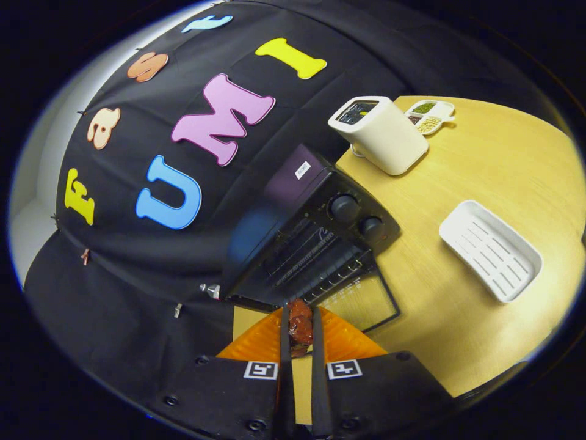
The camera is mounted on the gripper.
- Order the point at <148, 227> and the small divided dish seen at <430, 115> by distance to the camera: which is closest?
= small divided dish seen at <430, 115>
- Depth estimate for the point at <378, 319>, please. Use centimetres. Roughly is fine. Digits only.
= 25
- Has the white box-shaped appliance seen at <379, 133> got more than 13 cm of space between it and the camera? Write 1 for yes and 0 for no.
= 1
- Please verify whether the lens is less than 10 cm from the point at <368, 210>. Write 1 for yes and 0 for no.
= 0
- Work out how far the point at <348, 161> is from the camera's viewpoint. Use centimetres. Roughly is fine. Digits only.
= 58
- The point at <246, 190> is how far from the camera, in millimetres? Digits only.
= 773
